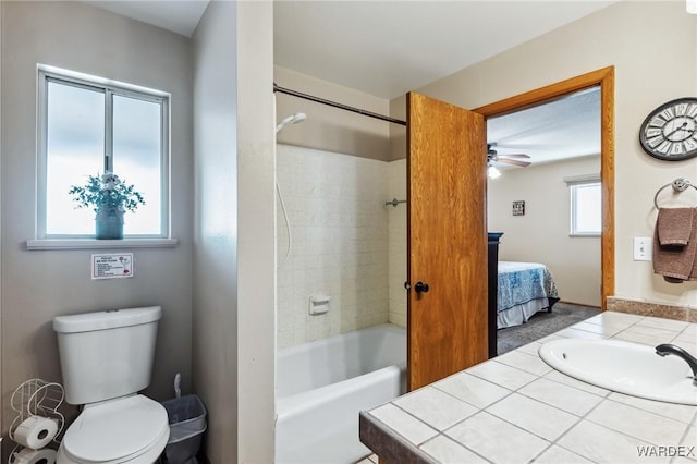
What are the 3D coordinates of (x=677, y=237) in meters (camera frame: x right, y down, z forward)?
(1.44, 0.03, 1.44)

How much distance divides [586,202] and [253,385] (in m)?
5.92

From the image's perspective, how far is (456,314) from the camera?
215 cm

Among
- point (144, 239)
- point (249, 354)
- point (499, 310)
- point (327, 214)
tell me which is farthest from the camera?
point (499, 310)

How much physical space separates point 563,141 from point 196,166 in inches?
179

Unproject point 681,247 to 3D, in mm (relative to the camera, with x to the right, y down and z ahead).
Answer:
(1472, 70, 1457)

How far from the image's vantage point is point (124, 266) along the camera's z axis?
183 centimetres

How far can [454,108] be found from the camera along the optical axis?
2156 millimetres

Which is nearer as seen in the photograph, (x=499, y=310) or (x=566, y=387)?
(x=566, y=387)

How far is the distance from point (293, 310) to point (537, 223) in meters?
5.11

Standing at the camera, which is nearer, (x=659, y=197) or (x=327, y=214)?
(x=659, y=197)

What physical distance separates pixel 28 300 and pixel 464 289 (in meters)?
2.41

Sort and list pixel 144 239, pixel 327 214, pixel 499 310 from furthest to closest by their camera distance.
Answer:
pixel 499 310 → pixel 327 214 → pixel 144 239

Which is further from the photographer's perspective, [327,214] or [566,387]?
[327,214]

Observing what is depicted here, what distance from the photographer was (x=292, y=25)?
1.91m

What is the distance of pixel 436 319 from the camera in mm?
2031

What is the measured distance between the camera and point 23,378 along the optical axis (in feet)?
5.25

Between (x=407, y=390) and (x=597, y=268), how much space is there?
4.65 m

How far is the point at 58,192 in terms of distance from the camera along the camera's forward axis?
176 cm

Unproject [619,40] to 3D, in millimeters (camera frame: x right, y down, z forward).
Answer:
(1383, -977, 1683)

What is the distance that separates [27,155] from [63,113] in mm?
322

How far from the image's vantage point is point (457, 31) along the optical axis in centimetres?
197

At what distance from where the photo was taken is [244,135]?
1396mm
